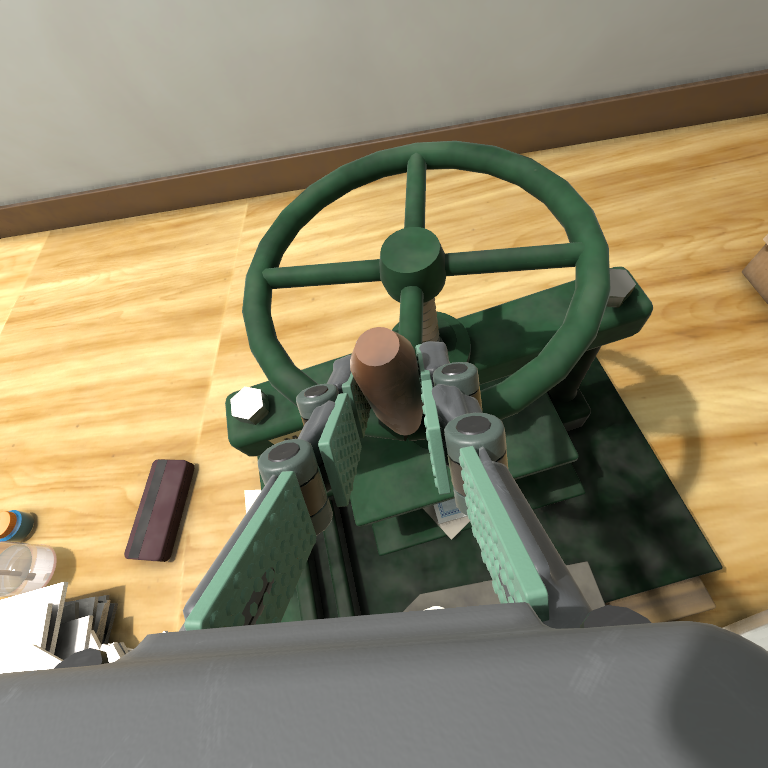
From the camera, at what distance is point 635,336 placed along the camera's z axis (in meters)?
0.640

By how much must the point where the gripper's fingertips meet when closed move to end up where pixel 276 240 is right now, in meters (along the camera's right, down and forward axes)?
(-0.078, -0.103, 0.115)

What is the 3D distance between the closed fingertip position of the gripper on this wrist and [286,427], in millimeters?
205

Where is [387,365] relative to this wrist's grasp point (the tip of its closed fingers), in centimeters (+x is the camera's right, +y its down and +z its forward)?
(-0.2, -1.0, -2.8)

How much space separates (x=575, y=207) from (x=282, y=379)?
0.659 ft

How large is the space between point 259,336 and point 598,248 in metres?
0.201

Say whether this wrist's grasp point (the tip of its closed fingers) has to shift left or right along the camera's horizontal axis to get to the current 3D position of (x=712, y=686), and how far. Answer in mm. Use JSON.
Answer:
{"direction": "right", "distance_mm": 24}

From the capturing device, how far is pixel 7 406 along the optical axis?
2.674 feet

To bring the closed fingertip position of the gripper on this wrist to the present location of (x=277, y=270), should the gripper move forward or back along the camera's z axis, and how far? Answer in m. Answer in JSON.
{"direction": "forward", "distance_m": 0.101}

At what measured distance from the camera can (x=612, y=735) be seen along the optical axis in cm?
3.2

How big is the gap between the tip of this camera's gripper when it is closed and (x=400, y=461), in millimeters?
309

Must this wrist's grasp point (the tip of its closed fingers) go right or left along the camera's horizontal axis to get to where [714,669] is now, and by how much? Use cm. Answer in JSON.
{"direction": "right", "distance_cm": 2.5}

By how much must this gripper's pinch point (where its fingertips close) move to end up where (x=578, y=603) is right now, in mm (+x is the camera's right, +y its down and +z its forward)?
(29, 32, -102)

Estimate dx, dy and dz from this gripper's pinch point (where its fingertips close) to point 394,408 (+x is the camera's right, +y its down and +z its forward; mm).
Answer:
(1, 6, -5)

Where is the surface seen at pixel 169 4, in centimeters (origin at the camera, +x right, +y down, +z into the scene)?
(-33.6, -59.4, 64.7)

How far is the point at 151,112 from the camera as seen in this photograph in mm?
795

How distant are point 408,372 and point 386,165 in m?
0.218

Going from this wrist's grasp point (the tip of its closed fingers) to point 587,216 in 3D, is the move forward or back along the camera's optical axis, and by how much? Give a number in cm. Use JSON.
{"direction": "forward", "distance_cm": 7.2}

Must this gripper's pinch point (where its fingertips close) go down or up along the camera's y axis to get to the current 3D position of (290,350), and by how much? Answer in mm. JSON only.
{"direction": "up", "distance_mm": 65}

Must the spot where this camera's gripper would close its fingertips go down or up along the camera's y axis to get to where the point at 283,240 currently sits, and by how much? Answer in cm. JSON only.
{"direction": "up", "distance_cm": 10.4}
